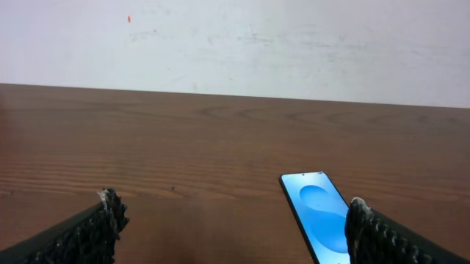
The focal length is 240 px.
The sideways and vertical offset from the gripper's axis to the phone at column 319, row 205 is 4 inches right and 6 inches down.
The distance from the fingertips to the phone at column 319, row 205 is 10 inches.
